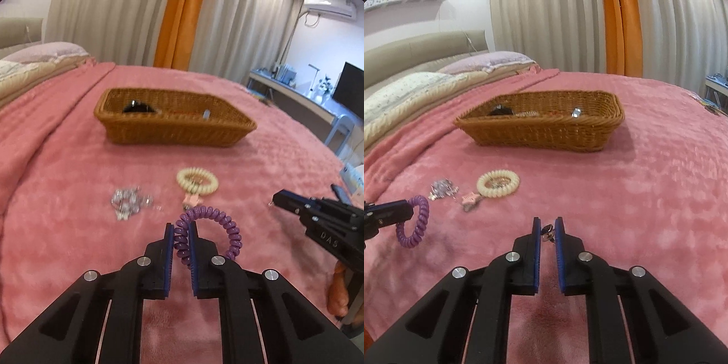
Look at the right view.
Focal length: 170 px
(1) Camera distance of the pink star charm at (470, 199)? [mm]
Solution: Around 186 mm.
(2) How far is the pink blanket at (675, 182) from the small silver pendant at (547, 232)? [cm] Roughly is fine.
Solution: They're about 17 cm apart.
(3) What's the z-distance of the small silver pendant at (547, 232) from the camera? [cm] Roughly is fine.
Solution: Roughly 15 cm.
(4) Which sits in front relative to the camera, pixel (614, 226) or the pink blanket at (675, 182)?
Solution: Pixel (614, 226), it seems.
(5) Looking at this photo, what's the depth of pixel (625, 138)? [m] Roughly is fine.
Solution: About 0.27 m from the camera.
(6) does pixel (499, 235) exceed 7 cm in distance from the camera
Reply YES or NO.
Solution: YES
